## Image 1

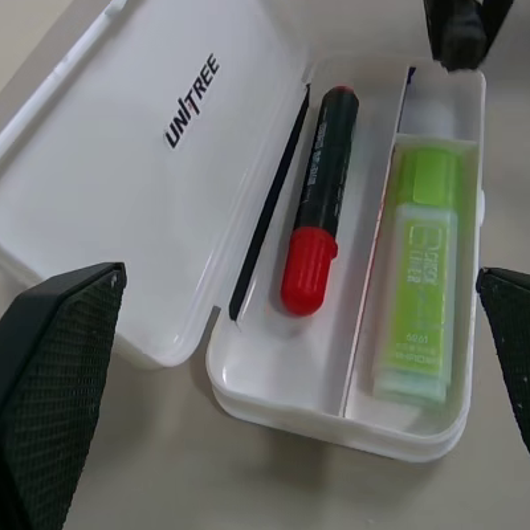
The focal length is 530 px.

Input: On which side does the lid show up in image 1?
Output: left
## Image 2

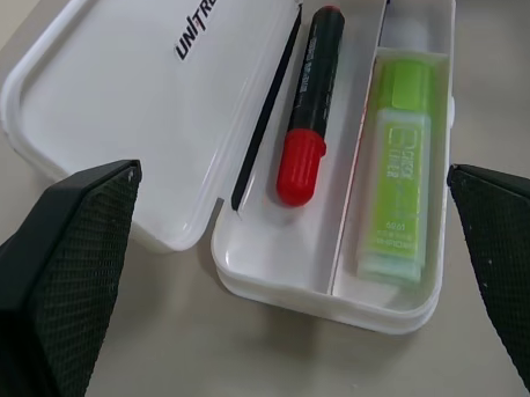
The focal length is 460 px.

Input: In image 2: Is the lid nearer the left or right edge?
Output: left
